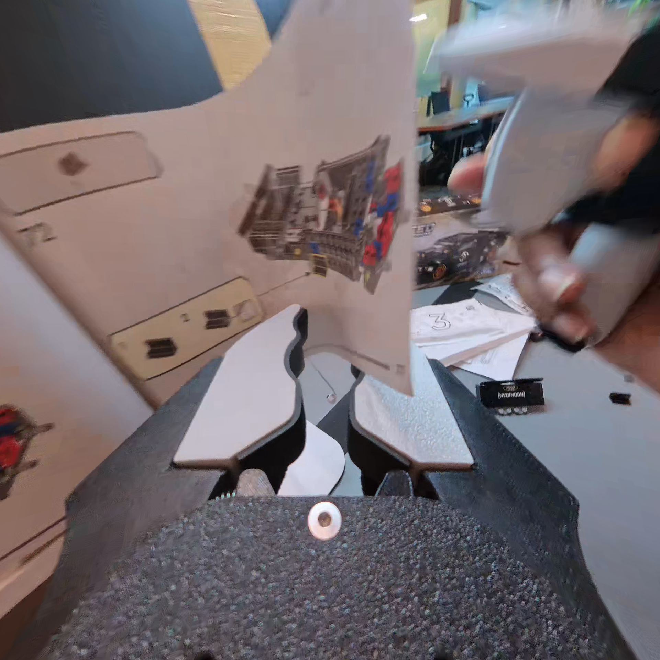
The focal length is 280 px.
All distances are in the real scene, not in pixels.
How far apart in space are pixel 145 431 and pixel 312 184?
3.56 inches

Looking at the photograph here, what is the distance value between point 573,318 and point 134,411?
19.8cm

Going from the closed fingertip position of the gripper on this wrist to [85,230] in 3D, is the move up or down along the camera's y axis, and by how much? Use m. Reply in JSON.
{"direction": "up", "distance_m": 0.029}

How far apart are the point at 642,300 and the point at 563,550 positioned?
0.398ft

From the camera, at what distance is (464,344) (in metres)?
0.363

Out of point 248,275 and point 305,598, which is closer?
point 305,598

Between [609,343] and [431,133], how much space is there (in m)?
3.452

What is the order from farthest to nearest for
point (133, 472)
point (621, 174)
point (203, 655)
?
point (621, 174)
point (133, 472)
point (203, 655)

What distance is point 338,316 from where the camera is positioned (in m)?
0.105

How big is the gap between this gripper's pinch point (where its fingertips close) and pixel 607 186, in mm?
110

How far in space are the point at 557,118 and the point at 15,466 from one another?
206mm

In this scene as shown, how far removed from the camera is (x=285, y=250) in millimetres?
125

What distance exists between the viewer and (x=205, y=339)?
0.141 metres

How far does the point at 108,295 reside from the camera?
114mm

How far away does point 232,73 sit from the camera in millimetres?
159

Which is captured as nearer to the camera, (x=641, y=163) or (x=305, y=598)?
(x=305, y=598)

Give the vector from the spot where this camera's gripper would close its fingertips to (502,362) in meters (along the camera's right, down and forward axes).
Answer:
(0.216, 0.050, 0.202)

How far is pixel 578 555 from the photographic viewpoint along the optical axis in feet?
0.160

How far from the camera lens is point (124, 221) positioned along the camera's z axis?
0.116 m

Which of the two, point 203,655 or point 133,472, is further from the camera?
point 133,472

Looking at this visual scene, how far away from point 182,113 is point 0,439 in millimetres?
140

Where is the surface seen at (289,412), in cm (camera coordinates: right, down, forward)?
(-1.1, 2.2, 7.3)

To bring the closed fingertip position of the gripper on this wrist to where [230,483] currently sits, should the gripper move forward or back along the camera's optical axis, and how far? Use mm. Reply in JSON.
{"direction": "back", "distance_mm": 81}

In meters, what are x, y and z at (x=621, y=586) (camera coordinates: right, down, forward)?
(0.203, 0.178, 0.192)

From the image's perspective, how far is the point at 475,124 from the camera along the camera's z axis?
3.098 meters

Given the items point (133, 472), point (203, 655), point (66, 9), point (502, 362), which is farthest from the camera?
point (502, 362)

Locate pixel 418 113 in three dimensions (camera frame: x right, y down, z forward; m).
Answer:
(1.376, -3.364, 4.304)
